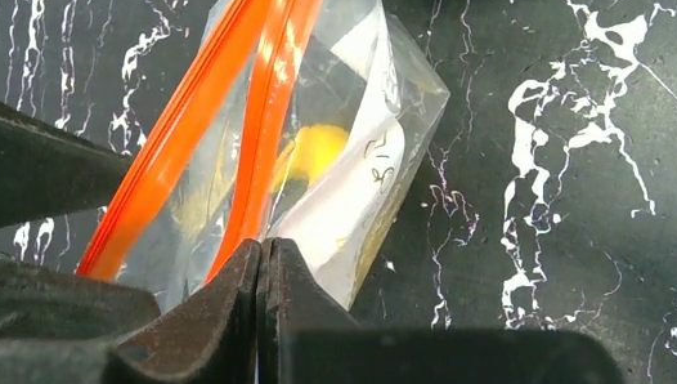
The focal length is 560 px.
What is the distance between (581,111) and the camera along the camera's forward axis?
0.29m

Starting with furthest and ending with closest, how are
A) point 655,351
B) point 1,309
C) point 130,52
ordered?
1. point 130,52
2. point 655,351
3. point 1,309

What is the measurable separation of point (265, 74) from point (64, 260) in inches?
17.64

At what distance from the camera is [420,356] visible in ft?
0.12

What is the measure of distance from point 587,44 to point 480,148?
7.4 cm

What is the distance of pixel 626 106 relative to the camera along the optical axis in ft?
0.94

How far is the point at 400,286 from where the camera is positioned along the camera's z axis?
0.34 meters

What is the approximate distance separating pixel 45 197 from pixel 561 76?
0.830 feet

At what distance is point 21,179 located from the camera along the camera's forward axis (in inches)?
6.68

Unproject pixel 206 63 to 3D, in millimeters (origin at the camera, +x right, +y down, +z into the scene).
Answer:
(-31, -30, 128)

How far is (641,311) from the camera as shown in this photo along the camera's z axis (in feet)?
0.93

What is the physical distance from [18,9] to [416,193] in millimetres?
462

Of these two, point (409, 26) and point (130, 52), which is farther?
point (130, 52)

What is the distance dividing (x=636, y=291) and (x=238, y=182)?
8.93 inches

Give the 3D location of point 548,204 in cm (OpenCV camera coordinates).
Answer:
(11.0, 0.6, 30.2)

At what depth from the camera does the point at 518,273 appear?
31.0cm

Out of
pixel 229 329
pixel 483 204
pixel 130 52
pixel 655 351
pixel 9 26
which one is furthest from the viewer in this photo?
pixel 9 26

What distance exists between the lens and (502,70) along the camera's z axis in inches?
12.35

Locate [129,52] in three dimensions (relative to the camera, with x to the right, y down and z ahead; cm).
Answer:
(-17.8, -11.8, 45.8)

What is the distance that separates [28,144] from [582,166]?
0.26 m

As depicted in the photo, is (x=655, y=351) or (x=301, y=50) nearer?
(x=301, y=50)

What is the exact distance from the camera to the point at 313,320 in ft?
0.29

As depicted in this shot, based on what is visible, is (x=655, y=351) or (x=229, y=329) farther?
(x=655, y=351)
